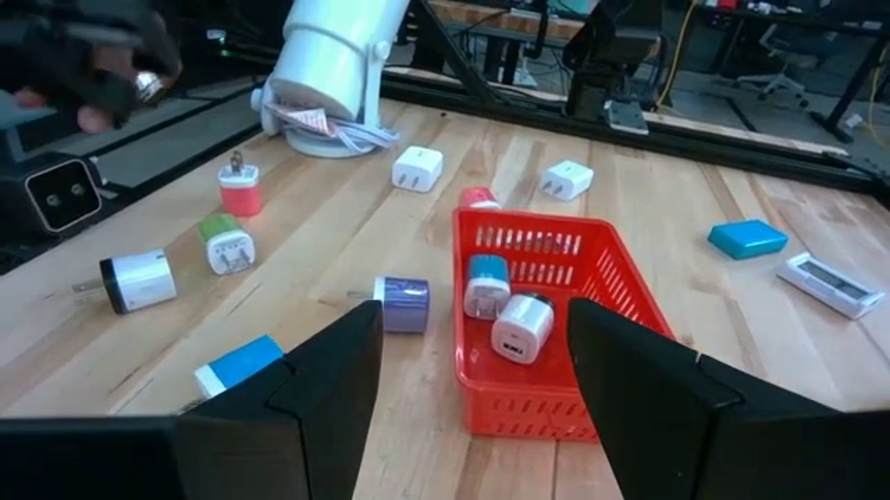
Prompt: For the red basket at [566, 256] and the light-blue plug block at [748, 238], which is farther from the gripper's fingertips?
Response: the light-blue plug block

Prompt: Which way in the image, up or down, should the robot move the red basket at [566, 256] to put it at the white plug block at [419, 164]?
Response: up

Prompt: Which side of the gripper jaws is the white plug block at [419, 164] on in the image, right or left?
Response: left

